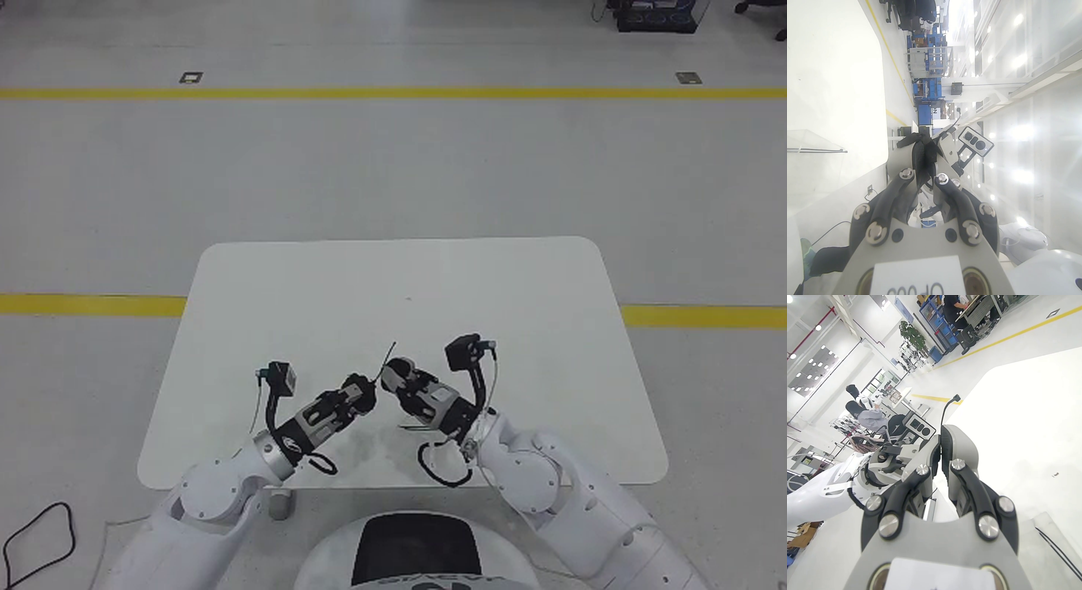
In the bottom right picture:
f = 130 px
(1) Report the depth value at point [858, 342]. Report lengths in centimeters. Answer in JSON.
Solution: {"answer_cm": 507.5}
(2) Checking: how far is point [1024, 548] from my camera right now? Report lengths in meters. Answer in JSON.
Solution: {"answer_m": 0.227}
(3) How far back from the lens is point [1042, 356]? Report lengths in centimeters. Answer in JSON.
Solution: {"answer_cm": 41.4}
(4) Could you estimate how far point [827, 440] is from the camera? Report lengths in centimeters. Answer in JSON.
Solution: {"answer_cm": 554.0}
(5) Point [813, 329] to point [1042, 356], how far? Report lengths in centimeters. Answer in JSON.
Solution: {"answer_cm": 723.8}
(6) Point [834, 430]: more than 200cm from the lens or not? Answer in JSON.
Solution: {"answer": true}
